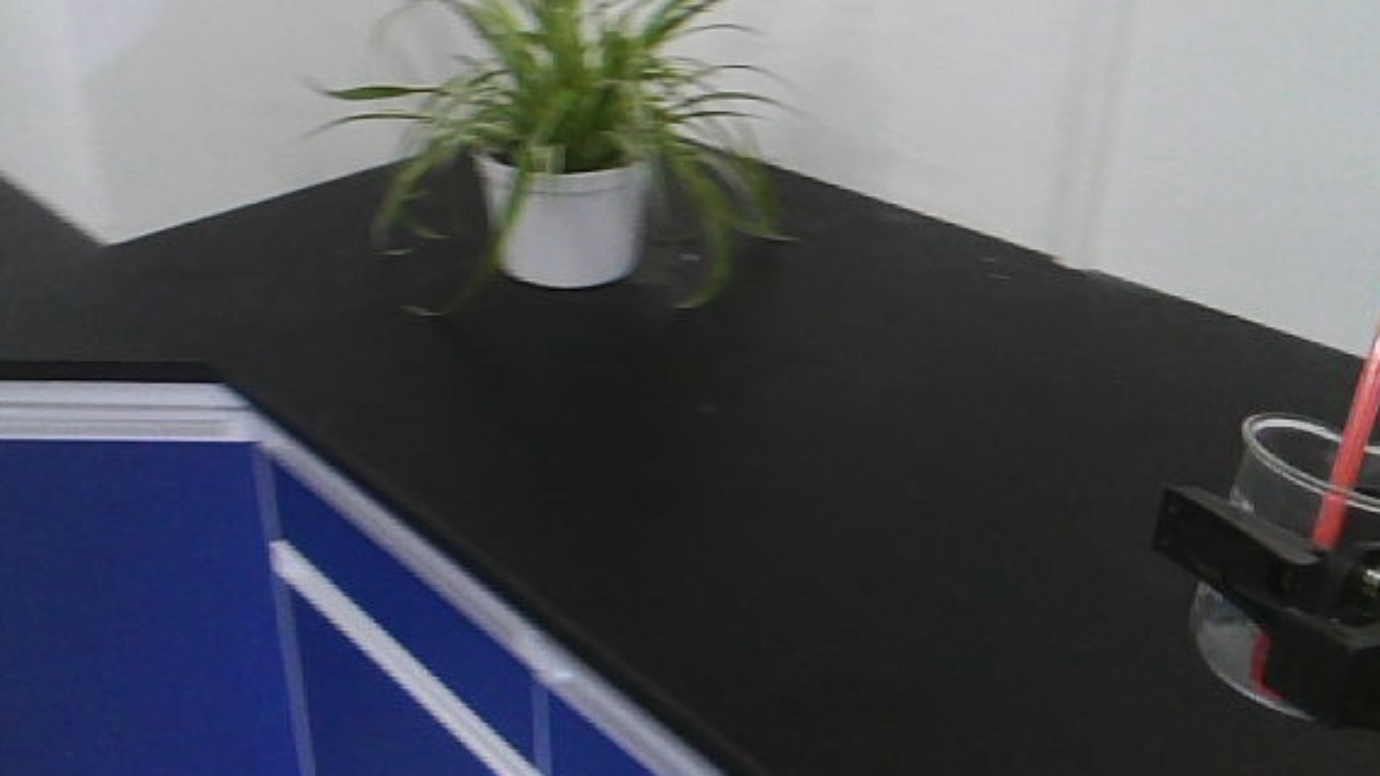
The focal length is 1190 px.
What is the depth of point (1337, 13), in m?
0.991
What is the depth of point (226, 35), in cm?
131.4
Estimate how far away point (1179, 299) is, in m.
1.168
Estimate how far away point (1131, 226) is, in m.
1.184
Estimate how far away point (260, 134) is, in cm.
136.7
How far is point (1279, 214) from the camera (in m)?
1.072
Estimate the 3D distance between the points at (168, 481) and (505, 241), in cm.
40.1
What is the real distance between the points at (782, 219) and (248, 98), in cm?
61.8
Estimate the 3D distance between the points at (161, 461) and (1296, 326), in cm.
106.8
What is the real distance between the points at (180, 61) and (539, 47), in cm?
42.0
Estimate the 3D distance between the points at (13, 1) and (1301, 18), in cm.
119.9
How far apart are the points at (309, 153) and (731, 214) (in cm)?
51.2
